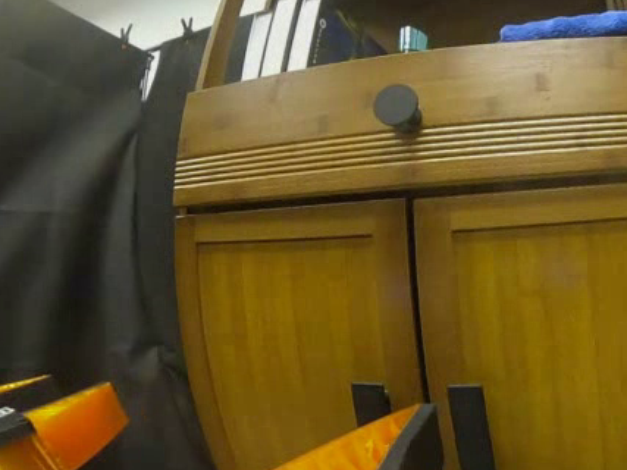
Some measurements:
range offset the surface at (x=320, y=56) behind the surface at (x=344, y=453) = 46.4cm.
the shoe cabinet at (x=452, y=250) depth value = 39.9cm.
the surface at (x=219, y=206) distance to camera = 51.3cm.
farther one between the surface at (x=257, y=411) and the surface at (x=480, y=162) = The surface at (x=257, y=411).
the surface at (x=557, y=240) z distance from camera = 35.4cm.
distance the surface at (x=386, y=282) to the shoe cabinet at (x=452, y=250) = 7.1cm.
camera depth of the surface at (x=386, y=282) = 42.9cm.
